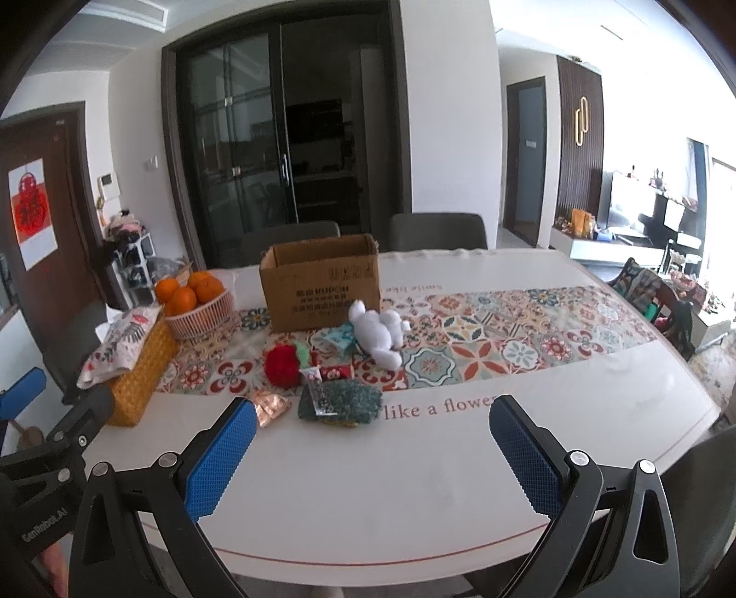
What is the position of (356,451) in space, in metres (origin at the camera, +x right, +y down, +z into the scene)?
(-0.021, 0.183, 0.354)

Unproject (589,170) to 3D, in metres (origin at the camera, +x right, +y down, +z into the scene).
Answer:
(2.306, -1.560, 2.051)

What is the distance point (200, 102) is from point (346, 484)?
7.033 feet

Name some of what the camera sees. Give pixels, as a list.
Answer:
- glass doors [281, 152]

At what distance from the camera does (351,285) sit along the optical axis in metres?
0.540

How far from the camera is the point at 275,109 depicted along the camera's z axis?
1.314 meters

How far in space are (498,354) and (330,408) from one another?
32.4cm

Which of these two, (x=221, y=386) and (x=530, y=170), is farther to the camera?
(x=530, y=170)

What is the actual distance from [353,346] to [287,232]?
0.585 m

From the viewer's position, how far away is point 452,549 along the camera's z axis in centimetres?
22.9

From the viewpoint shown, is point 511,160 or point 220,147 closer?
point 220,147

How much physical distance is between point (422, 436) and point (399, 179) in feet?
5.289

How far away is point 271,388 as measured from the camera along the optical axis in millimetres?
458

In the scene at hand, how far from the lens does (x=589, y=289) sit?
68.0cm

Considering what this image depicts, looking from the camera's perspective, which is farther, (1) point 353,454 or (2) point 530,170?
(2) point 530,170

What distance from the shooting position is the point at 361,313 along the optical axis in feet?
1.708

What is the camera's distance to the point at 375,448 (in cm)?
35.7

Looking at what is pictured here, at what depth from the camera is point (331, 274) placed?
52.3 cm
